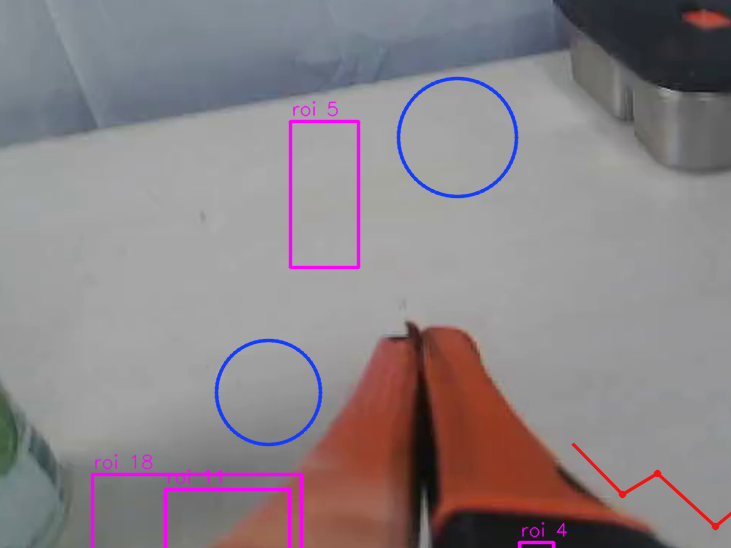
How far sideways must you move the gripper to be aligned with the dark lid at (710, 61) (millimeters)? 193mm to the right.
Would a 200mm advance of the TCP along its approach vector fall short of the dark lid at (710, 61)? Yep.
